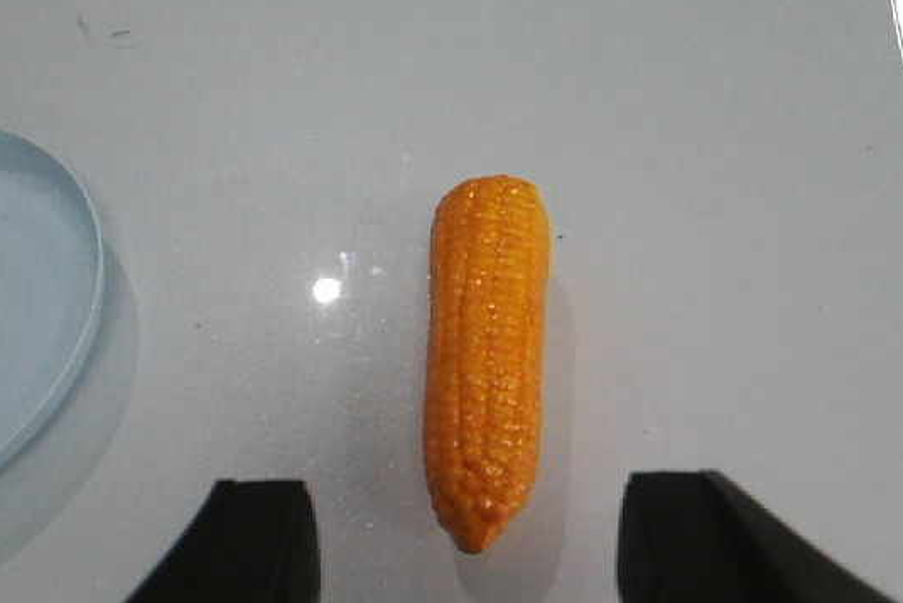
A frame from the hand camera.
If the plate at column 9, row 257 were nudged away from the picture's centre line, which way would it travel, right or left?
Left.
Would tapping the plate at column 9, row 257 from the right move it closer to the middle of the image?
No.
